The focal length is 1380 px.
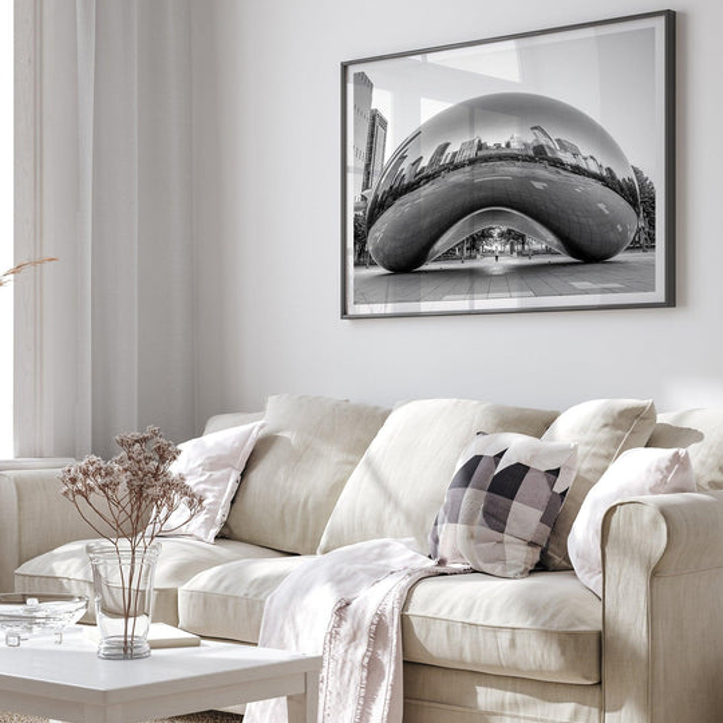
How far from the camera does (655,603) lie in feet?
9.65

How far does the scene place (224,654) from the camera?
8.62ft

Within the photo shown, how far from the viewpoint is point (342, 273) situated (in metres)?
4.79

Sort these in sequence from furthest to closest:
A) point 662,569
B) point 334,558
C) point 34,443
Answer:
point 34,443
point 334,558
point 662,569

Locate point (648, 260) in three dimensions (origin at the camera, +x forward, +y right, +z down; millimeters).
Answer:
(4082, 849, -299)

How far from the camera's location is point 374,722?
320 centimetres

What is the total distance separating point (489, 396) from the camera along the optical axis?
444 cm

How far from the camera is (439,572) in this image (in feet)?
11.2

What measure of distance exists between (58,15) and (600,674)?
3.11 m

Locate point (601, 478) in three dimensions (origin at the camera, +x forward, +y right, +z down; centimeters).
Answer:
(346, 60, 29)

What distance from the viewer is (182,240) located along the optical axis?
17.2ft

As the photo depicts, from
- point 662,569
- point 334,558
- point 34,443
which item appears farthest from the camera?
point 34,443

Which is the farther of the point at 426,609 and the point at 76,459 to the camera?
the point at 76,459

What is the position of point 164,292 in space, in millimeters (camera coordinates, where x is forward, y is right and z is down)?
(5194, -743, -259)

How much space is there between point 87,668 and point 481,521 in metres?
1.26

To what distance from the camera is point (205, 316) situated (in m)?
5.27

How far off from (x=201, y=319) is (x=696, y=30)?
7.17 feet

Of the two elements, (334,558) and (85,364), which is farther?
(85,364)

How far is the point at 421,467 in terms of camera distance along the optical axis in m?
3.95

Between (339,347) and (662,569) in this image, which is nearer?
(662,569)

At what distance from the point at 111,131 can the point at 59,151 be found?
246 millimetres

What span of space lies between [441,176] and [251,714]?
1.95 metres

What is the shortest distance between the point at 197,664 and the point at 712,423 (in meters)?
1.68
